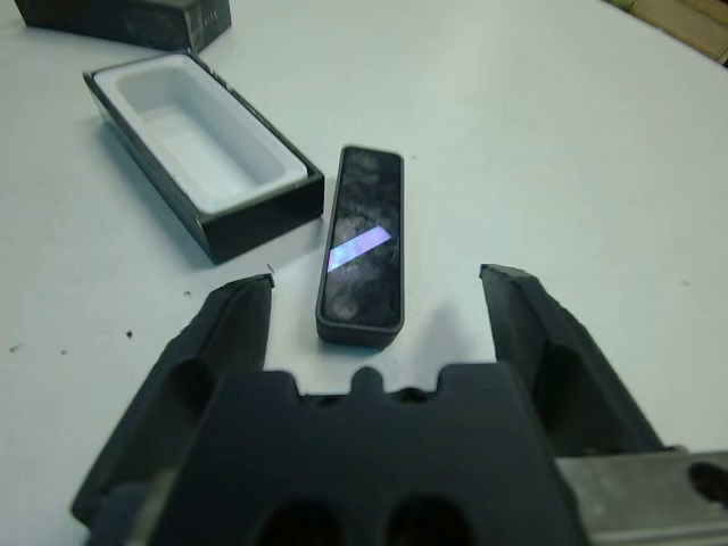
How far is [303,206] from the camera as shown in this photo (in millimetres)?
131

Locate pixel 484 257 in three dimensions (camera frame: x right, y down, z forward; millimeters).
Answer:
(47, -15, 146)

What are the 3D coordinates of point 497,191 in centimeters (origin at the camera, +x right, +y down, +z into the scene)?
(6.2, -5.1, 17.2)

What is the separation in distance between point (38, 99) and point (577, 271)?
270mm

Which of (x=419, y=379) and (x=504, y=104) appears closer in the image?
(x=419, y=379)

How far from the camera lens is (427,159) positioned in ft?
0.58

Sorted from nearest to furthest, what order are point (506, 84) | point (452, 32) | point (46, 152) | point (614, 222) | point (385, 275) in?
point (385, 275)
point (46, 152)
point (614, 222)
point (506, 84)
point (452, 32)

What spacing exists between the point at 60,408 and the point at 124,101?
118 mm

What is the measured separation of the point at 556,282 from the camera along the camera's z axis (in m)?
0.14

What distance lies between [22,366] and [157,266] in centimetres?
4.7

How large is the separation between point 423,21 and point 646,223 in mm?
243

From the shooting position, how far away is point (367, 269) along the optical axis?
0.11 meters

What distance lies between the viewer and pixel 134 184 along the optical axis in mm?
139

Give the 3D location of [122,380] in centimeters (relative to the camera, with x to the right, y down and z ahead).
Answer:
(-7.4, 2.6, 9.8)

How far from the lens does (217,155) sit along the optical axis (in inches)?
5.93

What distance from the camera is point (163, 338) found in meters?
0.11

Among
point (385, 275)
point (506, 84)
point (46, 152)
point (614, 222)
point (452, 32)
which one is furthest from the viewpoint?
point (452, 32)

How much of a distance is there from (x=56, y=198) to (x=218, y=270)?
0.242 ft

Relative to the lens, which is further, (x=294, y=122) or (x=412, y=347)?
(x=294, y=122)

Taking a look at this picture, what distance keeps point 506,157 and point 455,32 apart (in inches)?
6.59

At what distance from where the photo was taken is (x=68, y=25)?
190 mm

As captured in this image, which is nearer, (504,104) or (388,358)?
(388,358)

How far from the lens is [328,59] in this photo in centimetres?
22.3
